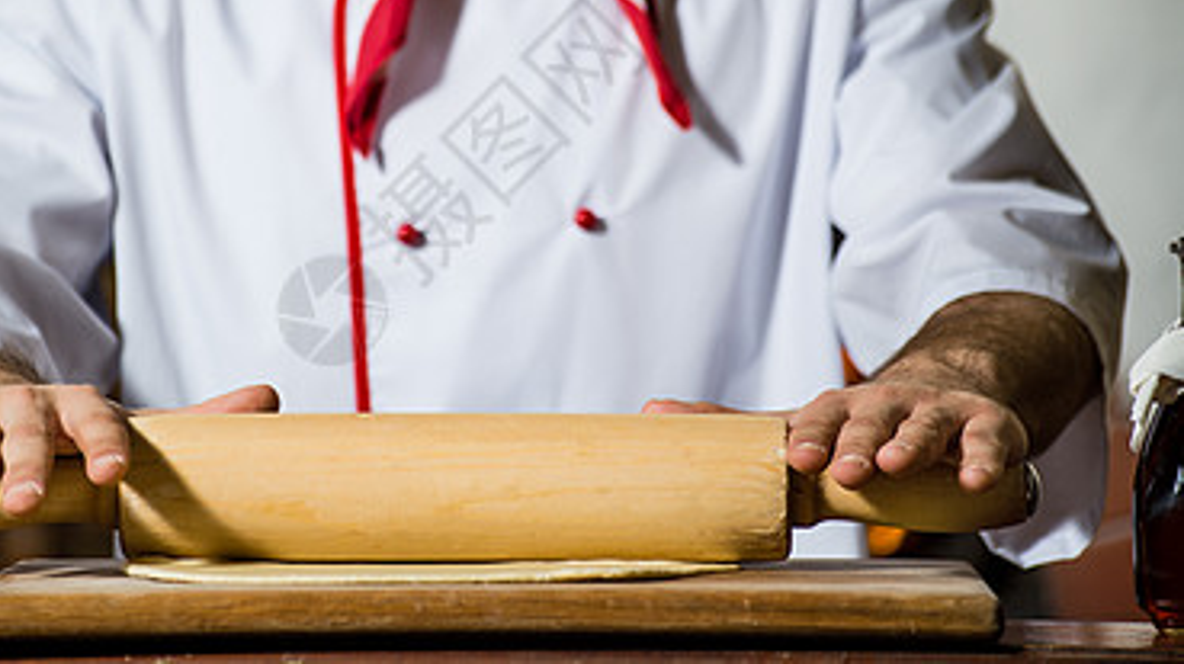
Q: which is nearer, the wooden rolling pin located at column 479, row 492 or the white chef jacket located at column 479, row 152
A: The wooden rolling pin is the nearer one.
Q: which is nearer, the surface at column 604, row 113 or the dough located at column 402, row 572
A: The dough located at column 402, row 572 is the nearer one.
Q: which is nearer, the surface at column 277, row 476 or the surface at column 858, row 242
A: The surface at column 277, row 476 is the nearer one.
